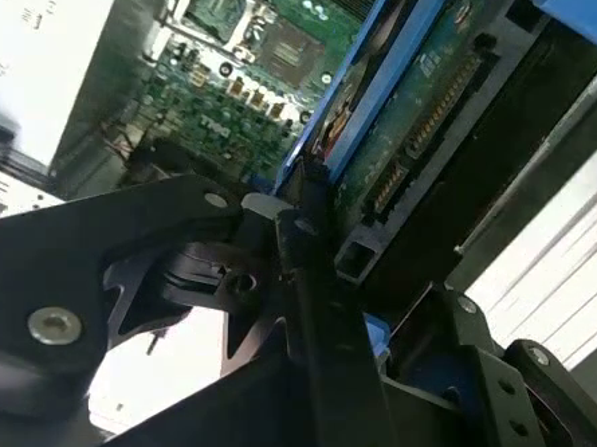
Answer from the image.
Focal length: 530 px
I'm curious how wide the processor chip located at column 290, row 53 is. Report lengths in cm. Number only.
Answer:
4.1
